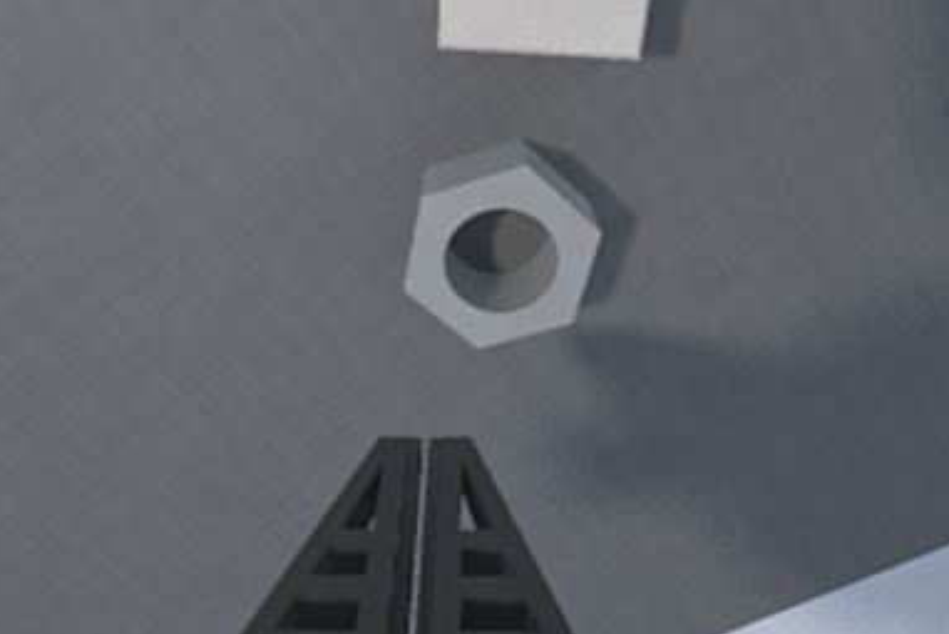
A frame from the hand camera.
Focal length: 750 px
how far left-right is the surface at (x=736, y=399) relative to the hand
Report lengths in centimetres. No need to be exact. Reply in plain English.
Taken left-right from the claw, the surface at (x=736, y=399) is located 7 cm right.
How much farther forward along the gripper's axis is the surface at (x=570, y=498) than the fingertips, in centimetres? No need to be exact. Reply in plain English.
Measured along the approach axis, the fingertips are short of the surface at (x=570, y=498) by 6 cm.
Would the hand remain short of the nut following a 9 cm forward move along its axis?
Nope.
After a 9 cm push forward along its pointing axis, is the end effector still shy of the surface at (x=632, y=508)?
Nope.
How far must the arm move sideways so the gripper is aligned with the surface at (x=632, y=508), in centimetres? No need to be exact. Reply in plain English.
Laterally, the surface at (x=632, y=508) lies away from the gripper tips by 5 cm right.
